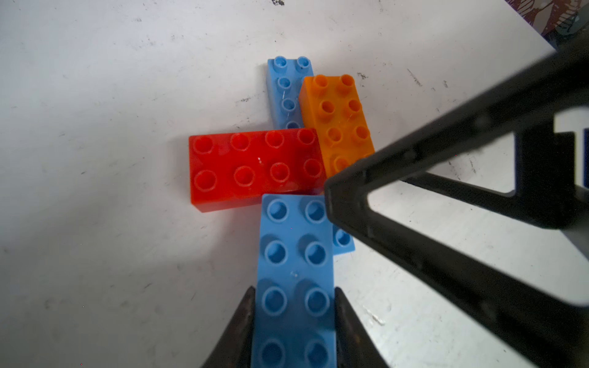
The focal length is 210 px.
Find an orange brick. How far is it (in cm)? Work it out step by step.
Position in the image: (330, 104)
Edges: (314, 128), (363, 113)
Span in pixels = sqrt((363 - 314)^2 + (128 - 113)^2) = 51 px
Real span ≈ 3.0 cm
Distance = focal length * real span / span in pixels = 210 * 3.0 / 51 = 12.4 cm
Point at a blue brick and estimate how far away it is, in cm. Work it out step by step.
Position in the image: (295, 312)
Edges: (257, 281), (333, 281)
Span in pixels = 333 - 257 = 76 px
Real span ≈ 3.1 cm
Distance = focal length * real span / span in pixels = 210 * 3.1 / 76 = 8.6 cm
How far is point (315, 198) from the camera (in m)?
0.093
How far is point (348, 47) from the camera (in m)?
0.189
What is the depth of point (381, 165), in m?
0.060
